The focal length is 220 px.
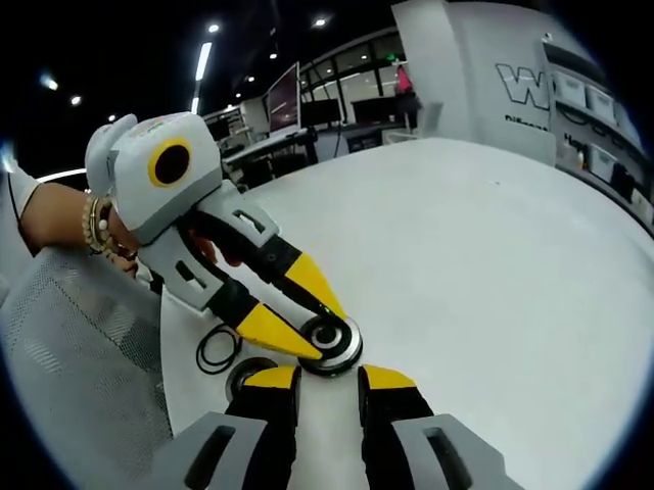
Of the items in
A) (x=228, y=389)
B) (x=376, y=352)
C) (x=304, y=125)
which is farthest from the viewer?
(x=304, y=125)

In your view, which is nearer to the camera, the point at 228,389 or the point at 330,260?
the point at 228,389

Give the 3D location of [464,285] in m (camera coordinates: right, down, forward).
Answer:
(0.115, 0.022, 0.158)

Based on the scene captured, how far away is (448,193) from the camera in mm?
304

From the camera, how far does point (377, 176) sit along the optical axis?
1.370ft

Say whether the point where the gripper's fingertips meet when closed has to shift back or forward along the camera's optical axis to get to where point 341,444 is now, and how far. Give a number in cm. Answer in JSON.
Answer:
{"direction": "back", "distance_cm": 3.9}

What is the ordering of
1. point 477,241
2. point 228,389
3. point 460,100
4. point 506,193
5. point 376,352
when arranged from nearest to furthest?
point 228,389 → point 376,352 → point 477,241 → point 506,193 → point 460,100

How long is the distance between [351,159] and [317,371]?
0.596m

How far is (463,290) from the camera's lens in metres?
0.154

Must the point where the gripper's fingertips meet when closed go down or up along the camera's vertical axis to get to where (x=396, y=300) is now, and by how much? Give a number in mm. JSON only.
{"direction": "up", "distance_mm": 30}

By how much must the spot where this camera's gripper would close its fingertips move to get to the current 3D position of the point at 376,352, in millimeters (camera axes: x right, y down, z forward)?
(27, 0, 6)

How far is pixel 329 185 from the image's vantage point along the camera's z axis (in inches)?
16.50

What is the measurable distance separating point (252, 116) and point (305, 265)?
18.524 feet

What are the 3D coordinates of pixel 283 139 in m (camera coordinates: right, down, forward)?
(-0.137, -0.359, 0.558)

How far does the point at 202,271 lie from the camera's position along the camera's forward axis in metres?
0.104

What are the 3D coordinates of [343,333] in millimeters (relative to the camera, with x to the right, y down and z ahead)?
(9, 44, 125)

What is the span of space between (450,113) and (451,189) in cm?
204.0

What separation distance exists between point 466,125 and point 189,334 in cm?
246.4

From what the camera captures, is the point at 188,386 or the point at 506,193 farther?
the point at 506,193

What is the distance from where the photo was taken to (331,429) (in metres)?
0.095

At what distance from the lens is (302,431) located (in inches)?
3.79

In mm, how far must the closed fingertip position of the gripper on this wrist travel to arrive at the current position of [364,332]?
31

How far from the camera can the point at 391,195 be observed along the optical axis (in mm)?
324

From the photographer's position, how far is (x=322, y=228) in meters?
0.278

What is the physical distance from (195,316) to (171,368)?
0.063 metres

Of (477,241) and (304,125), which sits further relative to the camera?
(304,125)

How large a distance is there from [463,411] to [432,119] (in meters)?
2.210
